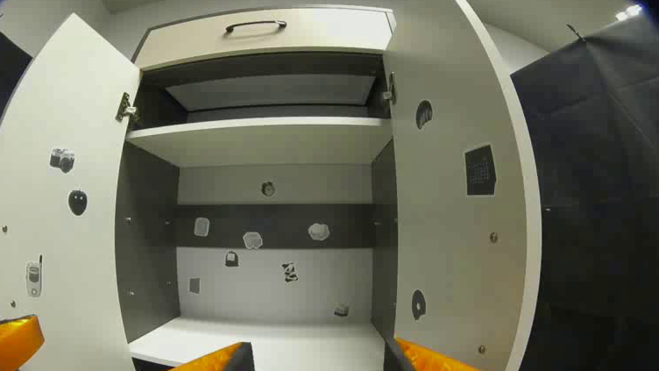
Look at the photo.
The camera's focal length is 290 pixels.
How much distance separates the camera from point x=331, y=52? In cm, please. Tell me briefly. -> Point x=331, y=52 is at a depth of 45.2 cm.
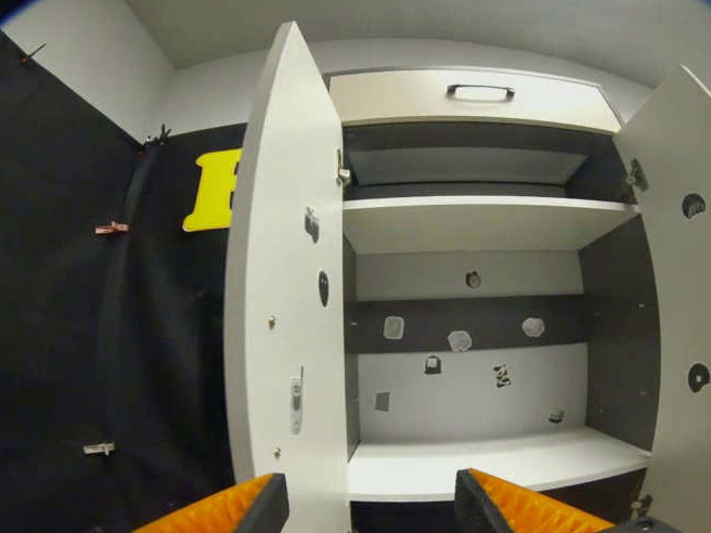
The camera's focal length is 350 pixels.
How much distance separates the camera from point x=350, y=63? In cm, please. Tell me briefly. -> Point x=350, y=63 is at a depth of 116.3 cm.
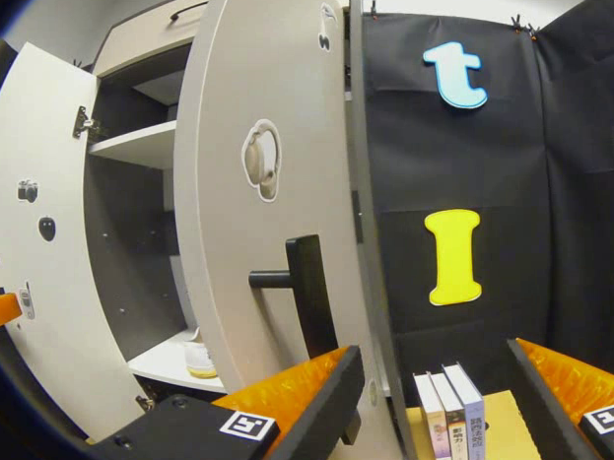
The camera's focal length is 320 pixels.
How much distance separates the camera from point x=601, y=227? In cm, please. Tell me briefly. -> Point x=601, y=227 is at a depth of 57.9 cm.
